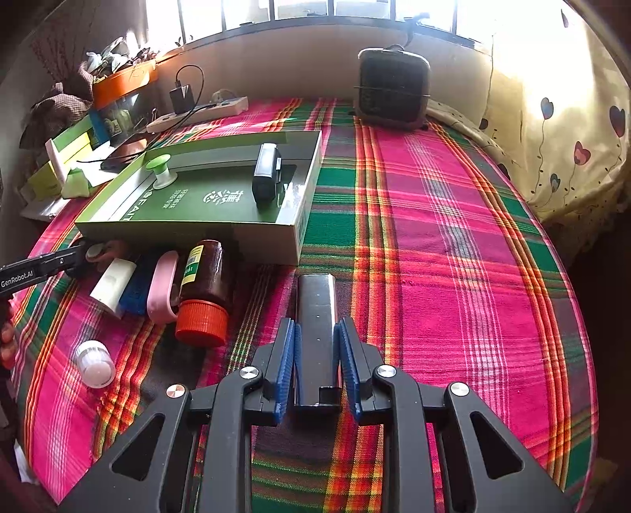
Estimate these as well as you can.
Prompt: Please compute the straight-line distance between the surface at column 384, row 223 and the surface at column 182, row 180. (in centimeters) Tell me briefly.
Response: Estimated: 22.8 centimetres.

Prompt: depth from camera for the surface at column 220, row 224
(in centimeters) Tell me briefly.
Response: Depth: 13.6 centimetres.

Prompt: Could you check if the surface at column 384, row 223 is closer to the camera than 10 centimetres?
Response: No.

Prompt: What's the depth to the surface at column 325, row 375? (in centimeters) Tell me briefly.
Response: Around 10.8 centimetres.

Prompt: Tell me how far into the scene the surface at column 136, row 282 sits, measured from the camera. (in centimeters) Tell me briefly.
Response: Its depth is about 13.6 centimetres.

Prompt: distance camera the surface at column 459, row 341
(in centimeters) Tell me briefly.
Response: It's roughly 11.9 centimetres from the lens.

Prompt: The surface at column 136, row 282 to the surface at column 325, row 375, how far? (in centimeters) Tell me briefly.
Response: Around 13.8 centimetres, point to point.

